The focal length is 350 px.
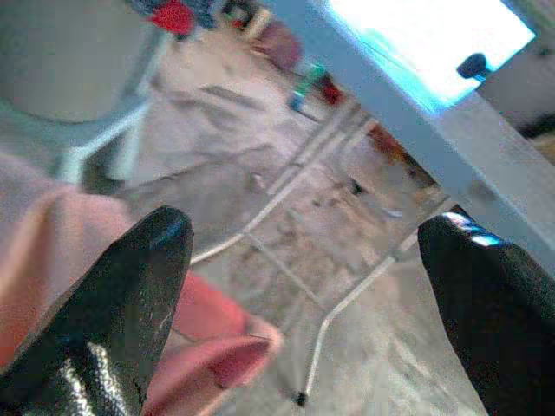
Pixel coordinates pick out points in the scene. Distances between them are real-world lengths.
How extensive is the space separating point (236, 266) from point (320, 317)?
31.1 cm

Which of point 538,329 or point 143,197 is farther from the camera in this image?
point 143,197

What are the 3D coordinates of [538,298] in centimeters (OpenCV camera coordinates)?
(4.6, 1.7, 6.1)

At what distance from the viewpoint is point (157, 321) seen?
78 millimetres

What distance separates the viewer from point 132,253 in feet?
0.229

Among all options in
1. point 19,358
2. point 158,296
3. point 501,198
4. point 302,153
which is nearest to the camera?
point 19,358

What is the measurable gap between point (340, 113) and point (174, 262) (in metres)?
0.712

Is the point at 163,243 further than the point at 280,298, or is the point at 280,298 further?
the point at 280,298

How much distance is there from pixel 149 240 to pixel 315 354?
92.7 centimetres

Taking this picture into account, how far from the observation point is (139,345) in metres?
0.068

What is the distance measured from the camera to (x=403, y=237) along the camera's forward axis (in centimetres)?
88.8

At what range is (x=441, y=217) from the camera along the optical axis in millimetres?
93

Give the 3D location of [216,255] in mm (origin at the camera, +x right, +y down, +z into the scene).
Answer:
(-177, 149, 1001)

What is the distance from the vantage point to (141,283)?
0.220 feet

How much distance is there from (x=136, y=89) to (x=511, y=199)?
739mm

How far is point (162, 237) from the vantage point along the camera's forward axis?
79 millimetres

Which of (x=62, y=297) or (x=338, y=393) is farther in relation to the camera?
(x=338, y=393)

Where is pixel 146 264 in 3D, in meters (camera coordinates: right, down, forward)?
(-0.026, 0.012, 0.070)

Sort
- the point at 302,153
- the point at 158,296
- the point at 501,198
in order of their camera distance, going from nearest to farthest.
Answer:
the point at 158,296, the point at 501,198, the point at 302,153

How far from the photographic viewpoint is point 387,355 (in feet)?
3.779

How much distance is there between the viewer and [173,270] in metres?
0.087

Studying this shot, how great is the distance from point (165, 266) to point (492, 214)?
16.65 inches

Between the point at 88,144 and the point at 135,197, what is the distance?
1.058 ft
